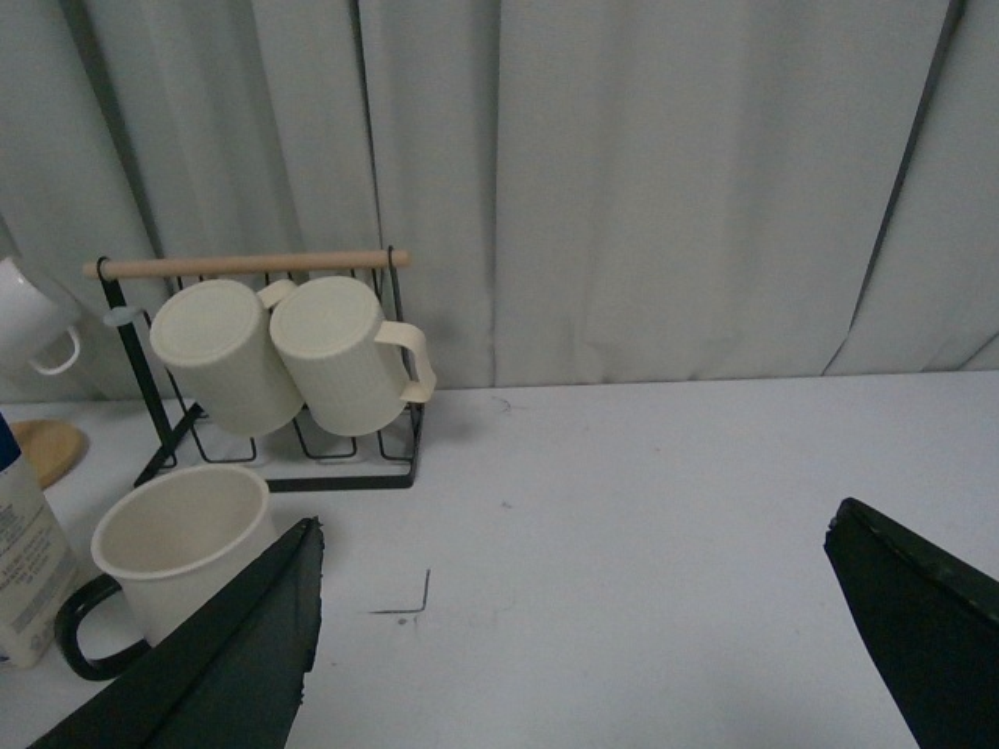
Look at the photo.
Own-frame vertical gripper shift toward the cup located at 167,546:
down
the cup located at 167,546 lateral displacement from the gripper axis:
left 219 mm
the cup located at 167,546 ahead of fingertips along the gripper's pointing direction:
209 mm
